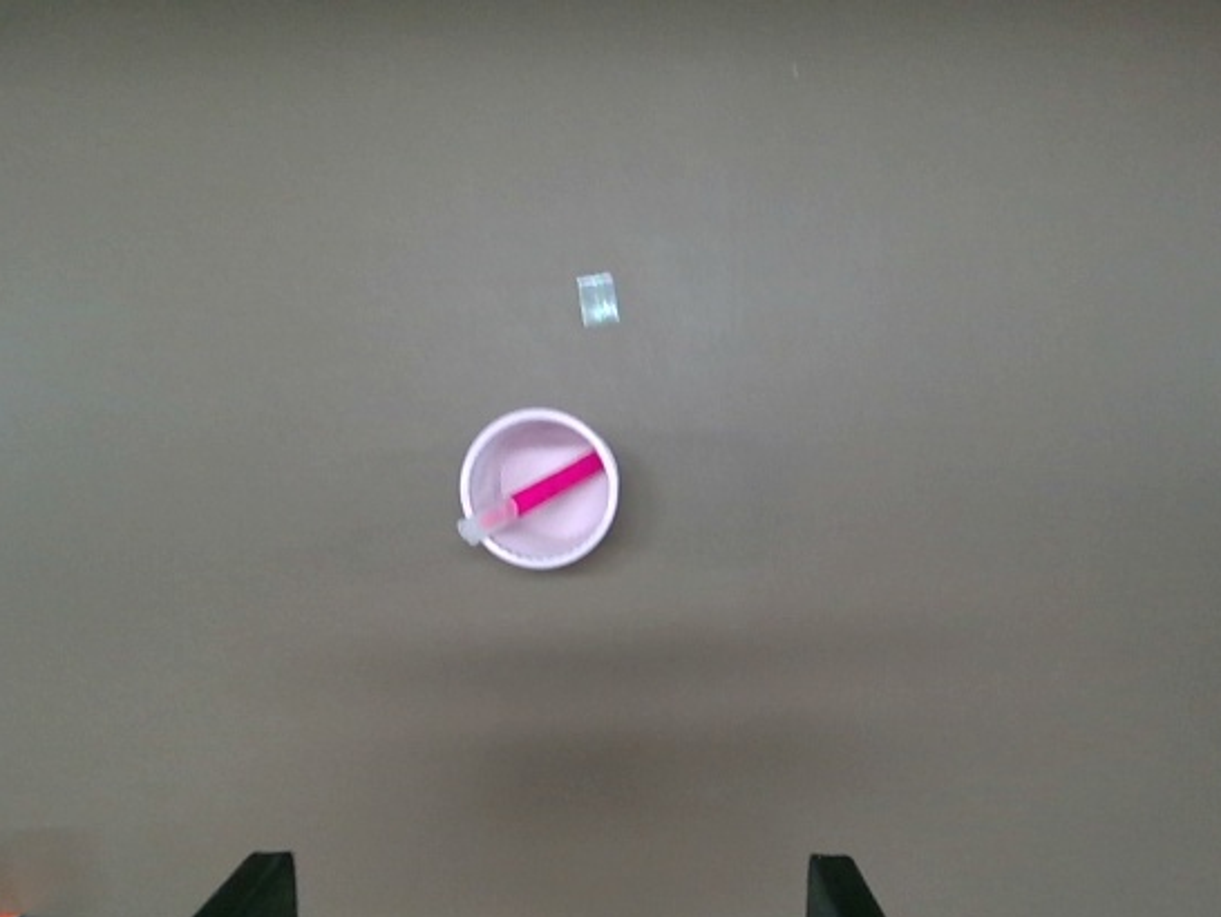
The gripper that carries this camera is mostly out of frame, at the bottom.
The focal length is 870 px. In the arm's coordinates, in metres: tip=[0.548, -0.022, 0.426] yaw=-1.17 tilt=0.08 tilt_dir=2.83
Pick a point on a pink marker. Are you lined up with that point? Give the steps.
Pink marker: at (553, 488)
Where the gripper would land: (629, 543)
Gap right in the image ≈ -0.046 m
Gap up in the image ≈ 0.041 m
Image right, in the arm's axes = (cos(yaw), sin(yaw)) = (cos(-1.17), sin(-1.17)) = (0.390, -0.921)
Image up, in the arm's axes = (-sin(yaw), cos(yaw)) = (0.921, 0.390)
Move = gap right × image right + gap up × image up = -0.046 × (0.390, -0.921) + 0.041 × (0.921, 0.390) = (0.020, 0.058) m
Goal = tip + move = (0.548, -0.022) + (0.020, 0.058) = (0.568, 0.036) m
Distance to move = √(0.020² + 0.058²) = 0.061 m
Lined up (within 0.02 m)? 0.061 ≥ 0.02, so no
